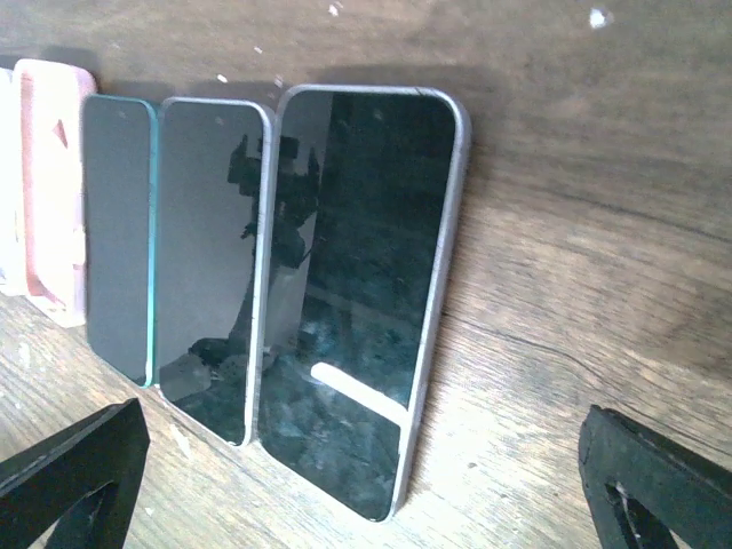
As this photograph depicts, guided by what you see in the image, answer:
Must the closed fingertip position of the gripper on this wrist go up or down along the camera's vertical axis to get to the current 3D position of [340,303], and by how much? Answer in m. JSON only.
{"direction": "up", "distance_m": 0.024}

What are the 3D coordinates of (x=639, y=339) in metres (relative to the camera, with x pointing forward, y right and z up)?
(0.112, 0.070, -0.016)

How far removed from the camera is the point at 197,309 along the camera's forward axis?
19.8cm

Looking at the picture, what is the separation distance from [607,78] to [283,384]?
146 mm

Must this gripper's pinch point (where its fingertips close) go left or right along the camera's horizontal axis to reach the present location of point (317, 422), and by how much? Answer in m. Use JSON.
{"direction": "left", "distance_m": 0.019}

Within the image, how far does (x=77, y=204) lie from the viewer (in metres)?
0.251

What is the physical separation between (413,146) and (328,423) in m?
0.102

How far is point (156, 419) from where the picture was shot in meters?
0.248

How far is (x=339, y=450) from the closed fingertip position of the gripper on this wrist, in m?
0.075

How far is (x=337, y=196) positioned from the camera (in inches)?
5.76

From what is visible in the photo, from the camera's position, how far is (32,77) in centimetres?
26.5

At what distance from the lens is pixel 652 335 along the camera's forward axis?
0.110 m

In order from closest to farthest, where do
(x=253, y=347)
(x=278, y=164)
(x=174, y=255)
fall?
(x=278, y=164)
(x=253, y=347)
(x=174, y=255)

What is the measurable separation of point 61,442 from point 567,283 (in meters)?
0.118

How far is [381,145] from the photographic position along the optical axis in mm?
135

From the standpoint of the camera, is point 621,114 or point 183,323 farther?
point 183,323

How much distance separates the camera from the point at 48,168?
273 mm

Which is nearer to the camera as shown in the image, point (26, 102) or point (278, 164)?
point (278, 164)

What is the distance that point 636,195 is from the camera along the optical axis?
0.109 metres

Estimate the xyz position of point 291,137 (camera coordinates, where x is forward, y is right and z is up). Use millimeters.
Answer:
(155, -25, 47)

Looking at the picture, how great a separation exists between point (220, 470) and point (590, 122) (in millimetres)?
216

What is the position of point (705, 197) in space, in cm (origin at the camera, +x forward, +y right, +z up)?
(10.1, 7.8, 1.8)

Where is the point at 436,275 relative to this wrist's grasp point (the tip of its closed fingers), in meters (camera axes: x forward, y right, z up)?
(0.036, 0.020, 0.034)

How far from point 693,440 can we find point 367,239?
0.101m

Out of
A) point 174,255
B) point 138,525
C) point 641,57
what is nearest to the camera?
point 641,57

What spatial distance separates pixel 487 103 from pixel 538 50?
0.058 feet

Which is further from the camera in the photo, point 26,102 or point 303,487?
point 26,102
